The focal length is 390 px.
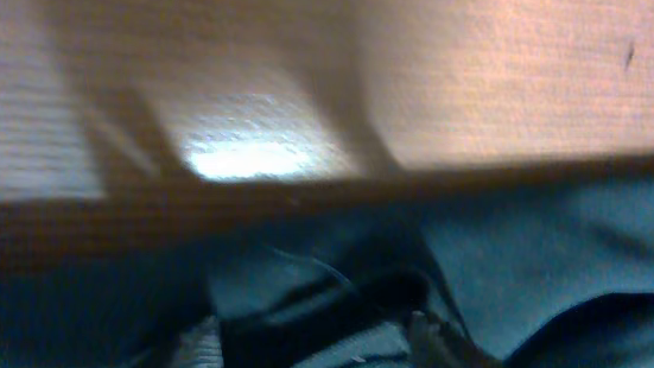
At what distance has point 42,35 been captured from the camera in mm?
81

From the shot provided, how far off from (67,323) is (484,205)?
0.127 metres

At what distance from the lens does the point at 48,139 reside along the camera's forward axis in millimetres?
89

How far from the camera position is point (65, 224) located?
0.097 m

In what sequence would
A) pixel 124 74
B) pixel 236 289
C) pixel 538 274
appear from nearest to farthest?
pixel 124 74 < pixel 236 289 < pixel 538 274

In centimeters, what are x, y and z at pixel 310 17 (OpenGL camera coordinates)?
(-0.4, 4.1, -9.6)

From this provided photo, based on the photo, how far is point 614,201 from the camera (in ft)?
0.471

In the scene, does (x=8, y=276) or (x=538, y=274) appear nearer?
(x=8, y=276)

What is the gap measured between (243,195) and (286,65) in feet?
0.121

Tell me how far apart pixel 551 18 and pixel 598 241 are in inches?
3.23

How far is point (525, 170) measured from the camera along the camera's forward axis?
134 mm

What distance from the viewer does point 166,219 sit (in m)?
0.104

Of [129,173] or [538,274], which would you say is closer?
[129,173]

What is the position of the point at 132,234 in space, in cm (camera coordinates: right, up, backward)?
(-5.3, -1.4, -10.3)

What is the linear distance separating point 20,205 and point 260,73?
0.068m

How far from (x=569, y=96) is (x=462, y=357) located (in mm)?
99

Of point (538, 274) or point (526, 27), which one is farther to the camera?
point (538, 274)

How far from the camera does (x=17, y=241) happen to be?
95 mm

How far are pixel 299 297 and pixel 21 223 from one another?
7.6 centimetres

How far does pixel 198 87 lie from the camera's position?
9.4 centimetres

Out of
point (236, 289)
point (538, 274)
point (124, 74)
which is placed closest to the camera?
point (124, 74)

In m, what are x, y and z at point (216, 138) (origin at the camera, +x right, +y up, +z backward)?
(-0.029, 0.012, -0.100)

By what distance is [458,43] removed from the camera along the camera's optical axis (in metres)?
0.110
